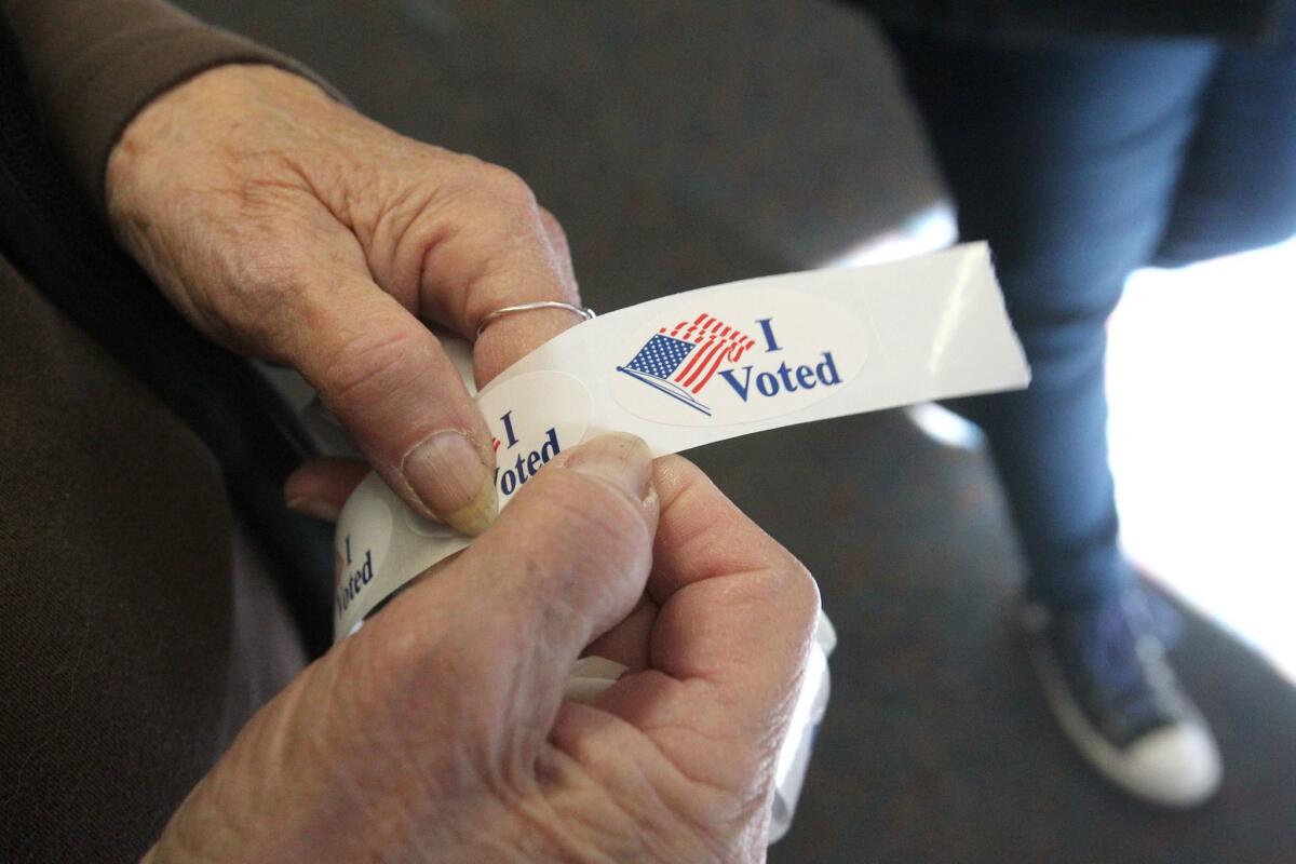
To fit around the sneaker, the fingers should spread 8.9 centimetres.
